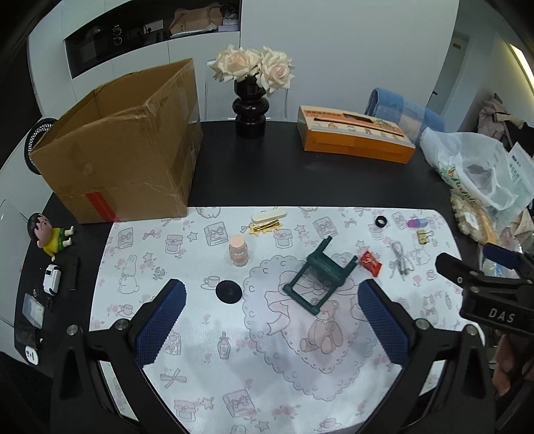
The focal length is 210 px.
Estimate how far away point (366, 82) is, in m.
1.035
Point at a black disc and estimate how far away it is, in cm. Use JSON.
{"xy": [229, 291], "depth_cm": 26.2}
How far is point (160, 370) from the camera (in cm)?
18.5
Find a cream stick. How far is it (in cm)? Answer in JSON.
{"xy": [270, 215], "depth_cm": 34.1}
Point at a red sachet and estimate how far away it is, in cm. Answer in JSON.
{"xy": [370, 263], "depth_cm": 30.2}
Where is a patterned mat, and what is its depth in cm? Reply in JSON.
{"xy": [267, 351], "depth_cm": 22.4}
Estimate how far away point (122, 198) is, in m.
0.250
